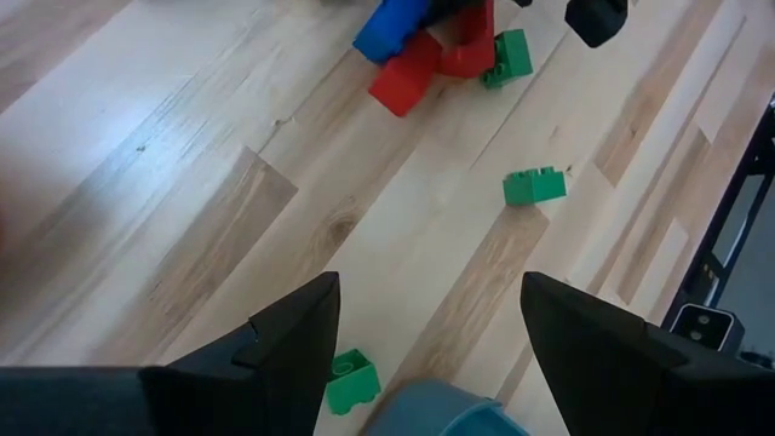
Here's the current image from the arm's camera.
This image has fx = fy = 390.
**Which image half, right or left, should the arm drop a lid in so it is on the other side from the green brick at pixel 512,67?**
Left.

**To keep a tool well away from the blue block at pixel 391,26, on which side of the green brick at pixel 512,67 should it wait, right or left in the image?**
Right.

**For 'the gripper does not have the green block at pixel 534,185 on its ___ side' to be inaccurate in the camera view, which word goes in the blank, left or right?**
Right.

